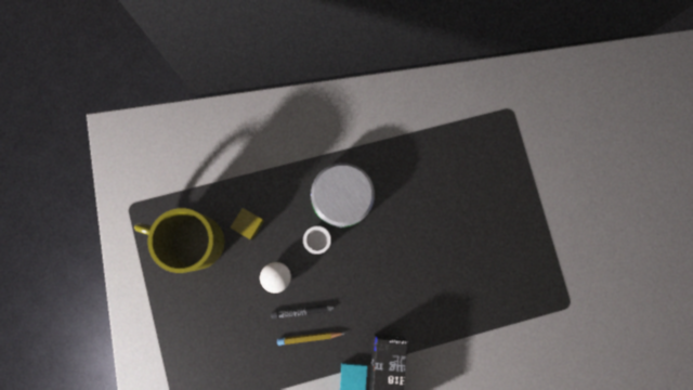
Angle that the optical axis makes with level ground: 83 degrees
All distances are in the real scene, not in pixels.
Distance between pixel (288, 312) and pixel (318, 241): 104 mm
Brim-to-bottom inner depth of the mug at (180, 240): 91 mm
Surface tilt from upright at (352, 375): 90 degrees
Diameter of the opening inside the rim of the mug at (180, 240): 68 mm
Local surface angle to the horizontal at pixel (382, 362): 0 degrees
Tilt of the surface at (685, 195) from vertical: 90 degrees
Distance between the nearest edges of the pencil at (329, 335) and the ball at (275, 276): 63 mm
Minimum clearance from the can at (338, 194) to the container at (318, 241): 10 mm
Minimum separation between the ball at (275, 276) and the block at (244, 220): 40 mm
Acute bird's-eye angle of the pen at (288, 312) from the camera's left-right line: 7 degrees
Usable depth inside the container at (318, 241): 27 mm
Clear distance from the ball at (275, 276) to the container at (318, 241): 36 mm
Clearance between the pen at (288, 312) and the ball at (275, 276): 28 mm
